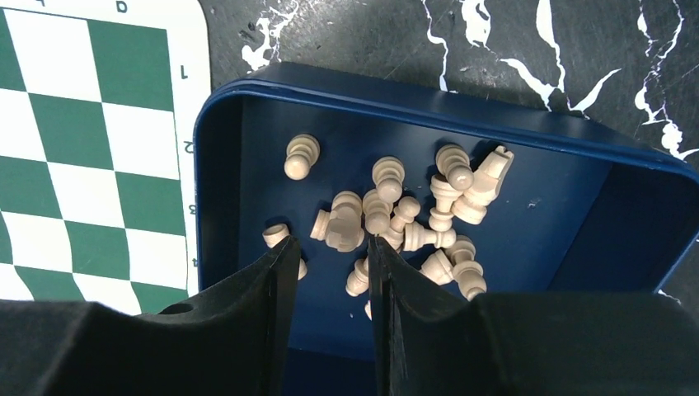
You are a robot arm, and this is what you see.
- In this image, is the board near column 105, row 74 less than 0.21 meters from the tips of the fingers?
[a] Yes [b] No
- [a]
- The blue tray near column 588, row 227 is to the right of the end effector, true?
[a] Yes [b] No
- [a]
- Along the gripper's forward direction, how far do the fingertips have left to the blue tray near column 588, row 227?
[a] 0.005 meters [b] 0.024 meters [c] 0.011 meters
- [b]
